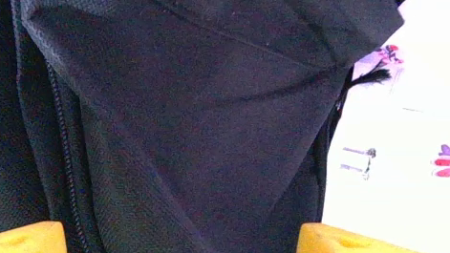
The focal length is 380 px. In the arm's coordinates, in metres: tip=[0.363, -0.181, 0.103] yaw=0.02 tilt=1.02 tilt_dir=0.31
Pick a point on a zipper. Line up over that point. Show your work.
Zipper: pixel (67, 153)
Where the gripper would land: (68, 175)
Offset right in the image ≈ 0.001 m
Offset up in the image ≈ 0.008 m
Image right, in the arm's axes = (cos(yaw), sin(yaw)) = (cos(0.02), sin(0.02)) = (1.000, 0.020)
Image up, in the arm's axes = (-sin(yaw), cos(yaw)) = (-0.020, 1.000)
Move = offset right × image right + offset up × image up = 0.001 × (1.000, 0.020) + 0.008 × (-0.020, 1.000) = (0.001, 0.008) m
Target = tip + move = (0.363, -0.181) + (0.001, 0.008) = (0.364, -0.173) m
Length of the move = √(0.001² + 0.008²) = 0.008 m
Already lined up (within 0.02 m)? 0.008 < 0.02, so yes
